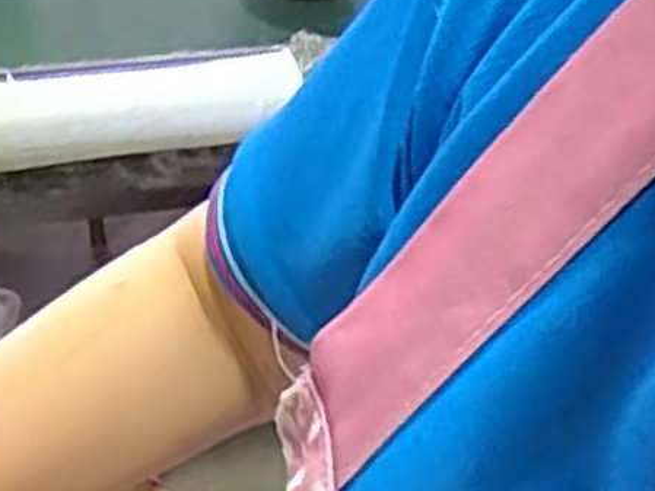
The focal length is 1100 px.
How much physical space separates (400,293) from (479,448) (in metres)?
0.043

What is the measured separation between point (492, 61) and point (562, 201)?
0.047 meters

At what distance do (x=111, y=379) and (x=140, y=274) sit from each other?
41mm

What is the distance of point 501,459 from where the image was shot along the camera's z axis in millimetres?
228

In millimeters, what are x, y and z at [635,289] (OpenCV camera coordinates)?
(61, 9, 224)

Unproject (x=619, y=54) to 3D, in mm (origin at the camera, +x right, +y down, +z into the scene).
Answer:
(61, -40, 237)

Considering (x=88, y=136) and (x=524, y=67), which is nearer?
(x=524, y=67)

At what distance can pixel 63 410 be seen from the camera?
1.248 ft

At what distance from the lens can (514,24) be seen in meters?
0.264

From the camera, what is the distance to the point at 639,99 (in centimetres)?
23.1

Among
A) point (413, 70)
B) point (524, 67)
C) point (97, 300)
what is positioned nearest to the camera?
point (524, 67)

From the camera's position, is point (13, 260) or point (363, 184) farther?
point (13, 260)

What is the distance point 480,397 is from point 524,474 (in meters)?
0.019

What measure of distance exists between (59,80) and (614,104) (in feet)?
2.334

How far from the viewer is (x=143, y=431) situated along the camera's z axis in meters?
0.399

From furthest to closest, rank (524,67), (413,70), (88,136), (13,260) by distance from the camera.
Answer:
(13,260) → (88,136) → (413,70) → (524,67)

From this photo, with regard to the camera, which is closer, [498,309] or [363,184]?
[498,309]

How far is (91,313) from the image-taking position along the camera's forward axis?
389 millimetres

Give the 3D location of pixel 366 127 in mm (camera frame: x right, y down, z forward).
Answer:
(11, -34, 321)

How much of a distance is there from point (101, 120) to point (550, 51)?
0.669 meters

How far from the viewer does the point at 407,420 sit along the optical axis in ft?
0.816

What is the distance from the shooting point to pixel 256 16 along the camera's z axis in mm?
1073

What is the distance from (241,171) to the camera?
0.396 m
